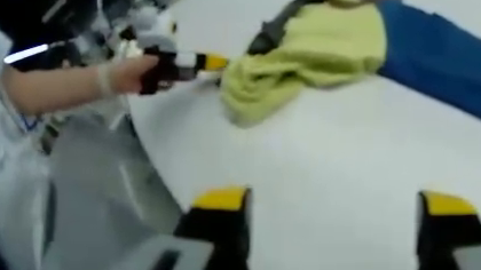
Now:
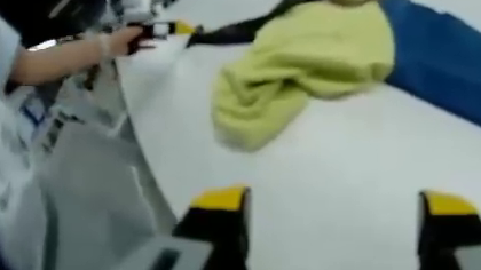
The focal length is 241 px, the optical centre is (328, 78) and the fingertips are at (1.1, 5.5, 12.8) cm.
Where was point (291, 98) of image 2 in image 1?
[288, 88]
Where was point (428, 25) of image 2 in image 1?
[418, 24]
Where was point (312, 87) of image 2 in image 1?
[309, 78]
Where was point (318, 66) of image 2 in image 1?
[318, 61]
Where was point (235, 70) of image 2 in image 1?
[244, 65]
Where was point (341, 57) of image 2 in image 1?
[339, 53]
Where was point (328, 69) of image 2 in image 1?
[326, 63]
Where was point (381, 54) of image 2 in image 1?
[374, 49]
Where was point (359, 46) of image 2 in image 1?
[354, 42]
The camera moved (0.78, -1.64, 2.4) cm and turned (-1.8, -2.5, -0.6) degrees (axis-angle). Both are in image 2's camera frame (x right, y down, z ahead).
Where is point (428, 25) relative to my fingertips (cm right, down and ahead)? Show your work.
Same point in image 1: (418, 24)
Lens distortion: small
Corrected for the turn = (418, 24) rotated by (1.8, 2.5, 0.6) degrees = (432, 16)
Disparity in y = 16 − 25 = -9 px, too small to triangulate
Depth by eye ≈ 30.4 cm
Right of the camera ≈ 13.7 cm
Down from the camera ≈ -7.2 cm
Offset = (right, down, depth) − fingertips = (13.7, -7.2, 30.4) − (1.1, 5.5, 12.8) = (12.6, -12.7, 17.6) cm
Is that point where the fingertips would close? no
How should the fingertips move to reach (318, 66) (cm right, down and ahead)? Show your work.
Same point in image 1: (318, 61)
Lens distortion: small
Corrected for the turn = (318, 61) rotated by (1.8, 2.5, 0.6) degrees = (329, 53)
Disparity in y = 53 − 66 = -13 px
Pixels from centre = 53 − 78 = -25 px
Depth = (focal length × move down − pixels from centre × move ahead) ÷ disparity = (241 × (-1.64) − (-25) × 2.4) ÷ (-13) = (-395.24 − (-60)) ÷ (-13) = -335.24 ÷ (-13) = 25.8 cm
Right of the camera = (x − centre x) × depth ÷ focal length = (318 − 328) × 25.8 ÷ 241 = -1.1 cm
Down from the camera = (y − centre y) × depth ÷ focal length = (66 − 78) × 25.8 ÷ 241 = -1.3 cm
Offset = (right, down, depth) − fingertips = (-1.1, -1.3, 25.8) − (1.1, 5.5, 12.8) = (-2.2, -6.8, 13.0) cm
Is that point where the fingertips would close? no
